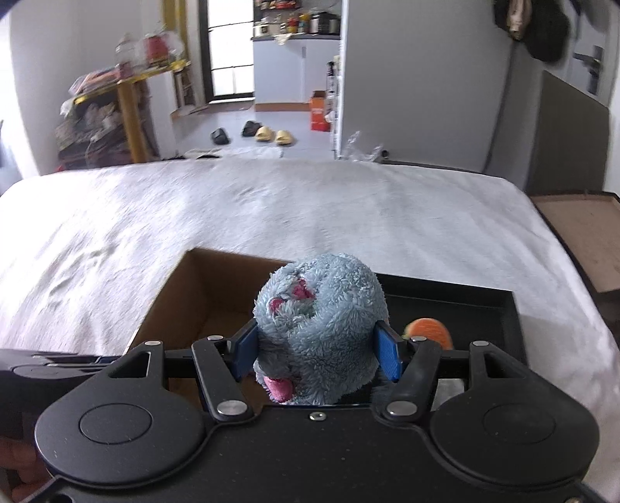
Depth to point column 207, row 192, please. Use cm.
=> 52.4 centimetres.
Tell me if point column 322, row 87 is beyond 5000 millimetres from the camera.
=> No.
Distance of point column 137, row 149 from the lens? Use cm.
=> 95.4 centimetres.
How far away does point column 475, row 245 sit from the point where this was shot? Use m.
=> 0.412 metres.
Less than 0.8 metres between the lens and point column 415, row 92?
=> No.
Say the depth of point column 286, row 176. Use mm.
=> 562 millimetres.
